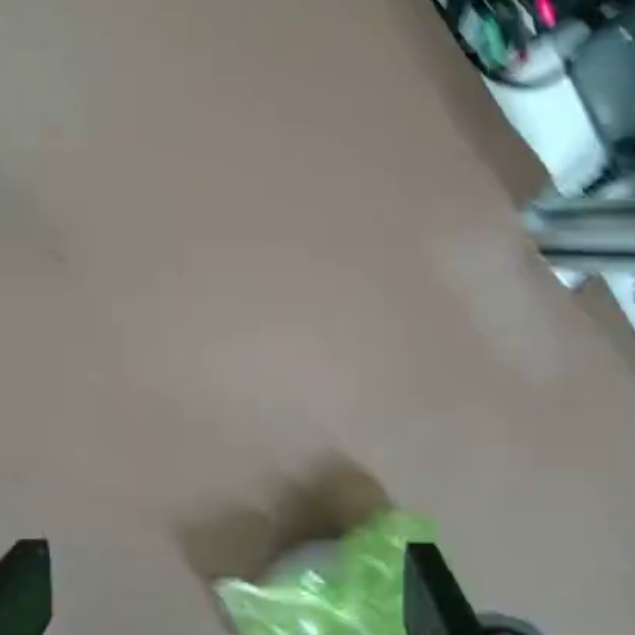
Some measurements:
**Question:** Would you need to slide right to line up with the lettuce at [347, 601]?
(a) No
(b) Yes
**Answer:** (b) Yes

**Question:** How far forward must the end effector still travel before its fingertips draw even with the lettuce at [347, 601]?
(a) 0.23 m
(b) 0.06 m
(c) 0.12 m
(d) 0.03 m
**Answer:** (a) 0.23 m

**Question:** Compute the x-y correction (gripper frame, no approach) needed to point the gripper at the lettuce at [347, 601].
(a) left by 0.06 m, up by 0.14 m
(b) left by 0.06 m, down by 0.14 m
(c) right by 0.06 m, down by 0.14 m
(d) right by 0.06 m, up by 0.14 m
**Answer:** (c) right by 0.06 m, down by 0.14 m

